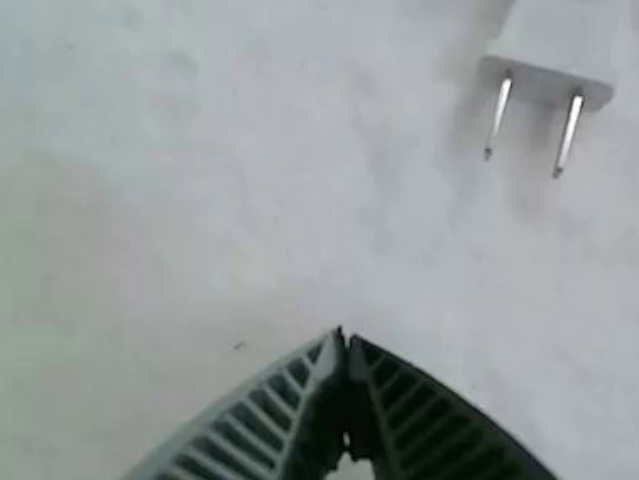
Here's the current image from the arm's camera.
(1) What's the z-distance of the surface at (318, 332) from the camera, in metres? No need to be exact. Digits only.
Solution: 0.14
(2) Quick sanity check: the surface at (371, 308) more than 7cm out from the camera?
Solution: Yes
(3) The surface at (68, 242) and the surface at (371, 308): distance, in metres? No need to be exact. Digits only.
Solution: 0.06
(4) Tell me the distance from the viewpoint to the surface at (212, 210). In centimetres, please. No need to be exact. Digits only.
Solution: 15
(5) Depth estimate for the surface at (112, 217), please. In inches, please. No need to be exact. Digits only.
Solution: 6
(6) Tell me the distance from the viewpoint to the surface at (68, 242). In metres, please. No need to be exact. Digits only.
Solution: 0.16
